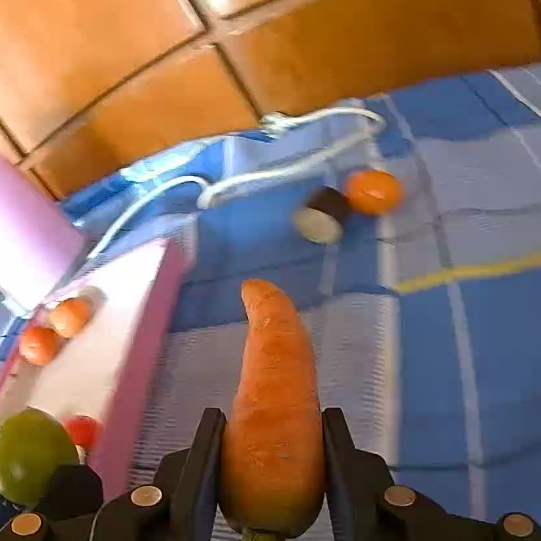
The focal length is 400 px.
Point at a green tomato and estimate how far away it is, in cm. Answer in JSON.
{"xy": [27, 462], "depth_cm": 10.2}
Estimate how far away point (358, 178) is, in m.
0.275
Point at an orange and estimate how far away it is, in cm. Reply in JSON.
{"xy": [370, 190], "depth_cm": 26.9}
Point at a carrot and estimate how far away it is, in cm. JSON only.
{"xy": [274, 411], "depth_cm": 10.6}
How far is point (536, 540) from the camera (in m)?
0.057
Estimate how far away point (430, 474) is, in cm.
14.4
